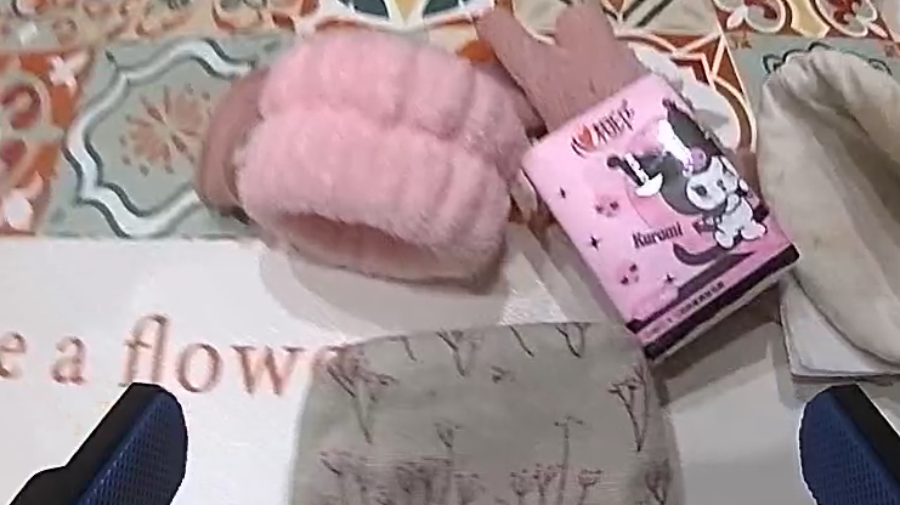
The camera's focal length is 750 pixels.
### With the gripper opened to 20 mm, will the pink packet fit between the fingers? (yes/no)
no

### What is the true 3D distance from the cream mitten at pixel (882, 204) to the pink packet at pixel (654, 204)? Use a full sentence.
A string stretched from the cream mitten at pixel (882, 204) to the pink packet at pixel (654, 204) would measure 73 mm.

